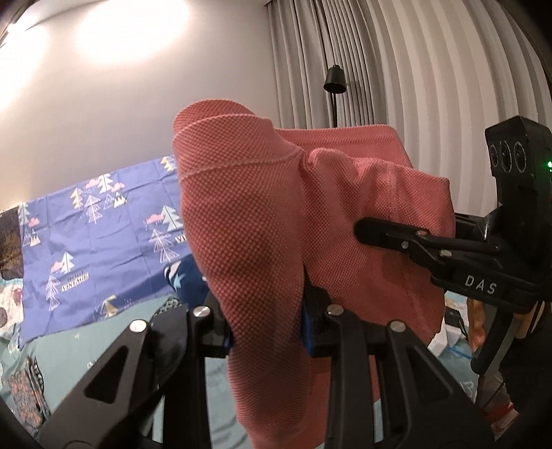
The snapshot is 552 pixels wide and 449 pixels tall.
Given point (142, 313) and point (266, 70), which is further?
point (266, 70)

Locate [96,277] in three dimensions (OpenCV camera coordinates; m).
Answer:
(-0.660, 0.228, 0.602)

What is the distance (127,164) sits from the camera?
104.3 cm

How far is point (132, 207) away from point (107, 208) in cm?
14.6

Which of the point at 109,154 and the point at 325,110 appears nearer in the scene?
the point at 109,154

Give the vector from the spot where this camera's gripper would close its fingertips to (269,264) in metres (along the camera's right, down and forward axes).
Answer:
(0.001, -0.018, -0.051)

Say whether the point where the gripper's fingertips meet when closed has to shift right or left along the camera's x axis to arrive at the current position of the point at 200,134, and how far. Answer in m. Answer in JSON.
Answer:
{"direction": "left", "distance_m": 0.027}

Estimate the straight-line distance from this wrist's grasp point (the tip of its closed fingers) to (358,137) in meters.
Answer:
0.123

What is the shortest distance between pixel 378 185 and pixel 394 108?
110.2 centimetres

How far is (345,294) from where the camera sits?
12.1cm

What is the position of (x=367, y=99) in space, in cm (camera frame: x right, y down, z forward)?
(57.9, -68.7, 98.9)

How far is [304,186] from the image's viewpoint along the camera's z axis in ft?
0.401

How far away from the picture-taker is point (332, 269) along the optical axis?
12.4 centimetres

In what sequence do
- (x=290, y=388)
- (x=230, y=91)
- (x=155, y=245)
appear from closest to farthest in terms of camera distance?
(x=290, y=388) → (x=155, y=245) → (x=230, y=91)

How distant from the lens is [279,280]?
0.081 metres

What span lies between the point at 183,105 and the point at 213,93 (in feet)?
0.770

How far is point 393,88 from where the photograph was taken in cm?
81.8

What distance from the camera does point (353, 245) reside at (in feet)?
0.426

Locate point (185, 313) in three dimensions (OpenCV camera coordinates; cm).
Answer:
(-3.3, 3.8, 7.6)

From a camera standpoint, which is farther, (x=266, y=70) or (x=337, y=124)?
(x=266, y=70)

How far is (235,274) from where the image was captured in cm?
7.7

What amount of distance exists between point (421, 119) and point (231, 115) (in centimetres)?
114.6

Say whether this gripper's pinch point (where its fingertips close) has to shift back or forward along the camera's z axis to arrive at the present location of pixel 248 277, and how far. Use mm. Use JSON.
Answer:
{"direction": "back", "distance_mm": 54}

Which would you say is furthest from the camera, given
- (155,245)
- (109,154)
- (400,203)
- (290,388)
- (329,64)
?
(329,64)

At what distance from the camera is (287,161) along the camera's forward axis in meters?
0.103

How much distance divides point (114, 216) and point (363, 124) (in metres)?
1.435

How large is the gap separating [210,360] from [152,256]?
0.548m
